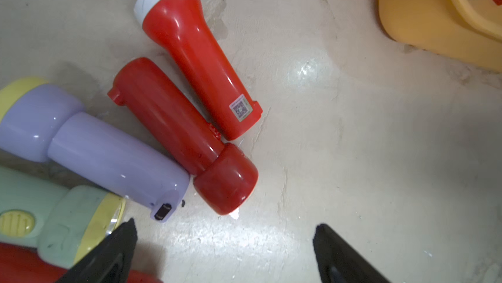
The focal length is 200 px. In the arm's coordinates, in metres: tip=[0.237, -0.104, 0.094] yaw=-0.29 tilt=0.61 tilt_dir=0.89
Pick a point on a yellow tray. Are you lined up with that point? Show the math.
Yellow tray: at (436, 15)
Where the gripper would land if it went straight down: (211, 206)
Offset right in the picture ~ 0.199 m
Offset up in the picture ~ 0.146 m
Picture right, in the arm's axes = (cos(yaw), sin(yaw)) = (cos(-0.29), sin(-0.29)) = (0.958, -0.286)
Picture up, in the arm's axes = (-sin(yaw), cos(yaw)) = (0.286, 0.958)
Move = offset right * picture right + offset up * picture up = 0.199 * (0.958, -0.286) + 0.146 * (0.286, 0.958) = (0.232, 0.083) m
New position = tip + move = (0.237, -0.104) + (0.232, 0.083) = (0.469, -0.021) m
Distance to move = sqrt(0.232**2 + 0.083**2) = 0.246 m
Lined up (within 0.02 m)? 0.246 >= 0.02, so no
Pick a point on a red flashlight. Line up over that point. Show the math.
Red flashlight: at (168, 8)
Where the gripper would land if it went straight down: (211, 206)
Offset right in the picture ~ -0.031 m
Offset up in the picture ~ 0.125 m
Picture right, in the arm's axes = (cos(yaw), sin(yaw)) = (cos(-0.29), sin(-0.29)) = (0.958, -0.286)
Picture up, in the arm's axes = (-sin(yaw), cos(yaw)) = (0.286, 0.958)
Move = offset right * picture right + offset up * picture up = -0.031 * (0.958, -0.286) + 0.125 * (0.286, 0.958) = (0.006, 0.129) m
New position = tip + move = (0.237, -0.104) + (0.006, 0.129) = (0.243, 0.025) m
Distance to move = sqrt(0.006**2 + 0.129**2) = 0.129 m
Already lined up (within 0.02 m)? 0.129 >= 0.02, so no
